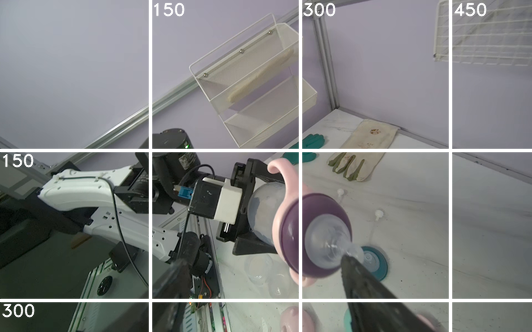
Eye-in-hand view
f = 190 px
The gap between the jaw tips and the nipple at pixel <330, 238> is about 66 millimeters.
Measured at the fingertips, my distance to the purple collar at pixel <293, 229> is 54 millimeters.
